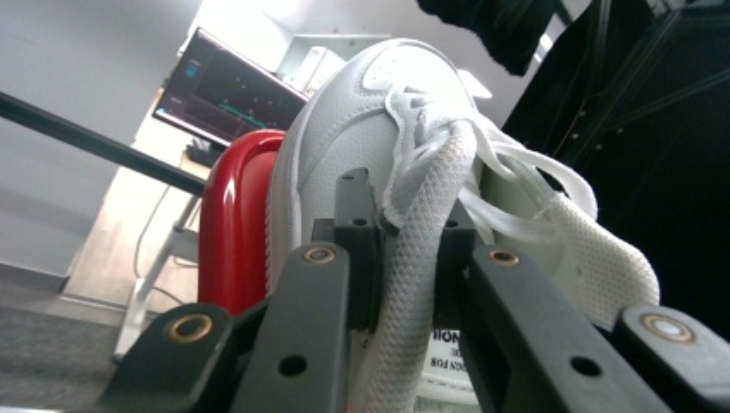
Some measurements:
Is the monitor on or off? On
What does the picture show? A dark grey gripper is holding a white lace-up shoe, with a glossy red object beside it.
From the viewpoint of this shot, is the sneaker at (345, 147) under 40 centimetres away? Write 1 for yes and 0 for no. 1
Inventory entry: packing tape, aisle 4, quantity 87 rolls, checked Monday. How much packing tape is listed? 87 rolls
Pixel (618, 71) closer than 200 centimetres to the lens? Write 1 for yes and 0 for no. 1
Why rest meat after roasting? Resting helps the meat keep its juices when it is sliced.
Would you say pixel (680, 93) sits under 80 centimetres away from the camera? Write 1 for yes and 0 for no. 0
